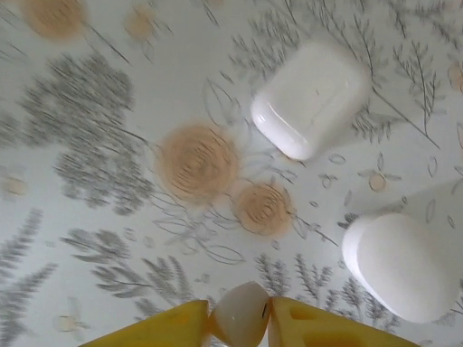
The width of the white pebble-like charging case located at (316, 94) is 0.058 meters.
For the earbud located at (239, 318), the width is 0.013 meters.
Taking depth into account, the earbud located at (239, 318) and the white pebble-like charging case located at (316, 94) are 0.121 meters apart.
